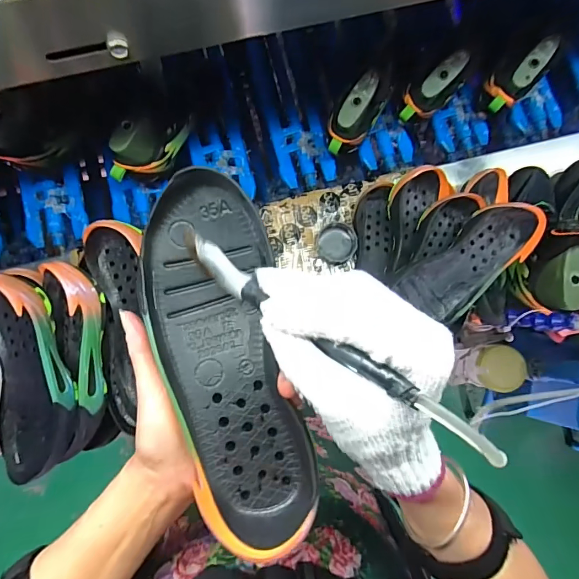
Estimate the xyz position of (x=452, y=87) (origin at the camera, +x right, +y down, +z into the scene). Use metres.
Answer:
(0.260, -0.320, 0.640)

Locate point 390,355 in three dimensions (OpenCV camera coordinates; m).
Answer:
(0.051, 0.033, 0.203)

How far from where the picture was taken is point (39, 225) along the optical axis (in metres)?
0.649

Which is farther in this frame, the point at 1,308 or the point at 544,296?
the point at 544,296

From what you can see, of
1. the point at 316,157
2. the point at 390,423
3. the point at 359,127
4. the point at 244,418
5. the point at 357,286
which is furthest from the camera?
the point at 316,157

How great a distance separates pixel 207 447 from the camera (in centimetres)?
27.1

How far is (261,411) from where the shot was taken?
0.916 ft

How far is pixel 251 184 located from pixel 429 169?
0.285 meters

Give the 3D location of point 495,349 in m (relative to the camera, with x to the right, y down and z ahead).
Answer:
(0.337, 0.099, 0.659)

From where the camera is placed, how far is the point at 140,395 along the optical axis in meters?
0.277

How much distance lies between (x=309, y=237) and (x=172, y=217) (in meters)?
0.366

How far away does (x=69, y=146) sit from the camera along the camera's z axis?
626 mm

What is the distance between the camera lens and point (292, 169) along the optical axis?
2.232ft

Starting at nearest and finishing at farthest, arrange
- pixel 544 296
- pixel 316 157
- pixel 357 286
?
pixel 357 286, pixel 544 296, pixel 316 157

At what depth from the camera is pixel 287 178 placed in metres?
0.679

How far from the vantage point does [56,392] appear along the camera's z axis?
474 millimetres

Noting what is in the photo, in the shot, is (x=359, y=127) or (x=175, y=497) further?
(x=359, y=127)

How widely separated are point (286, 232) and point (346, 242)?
0.096 meters

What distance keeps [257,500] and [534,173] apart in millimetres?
629

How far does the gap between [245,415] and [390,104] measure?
62.7 cm

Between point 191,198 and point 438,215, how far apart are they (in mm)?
391

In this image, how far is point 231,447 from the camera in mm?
275
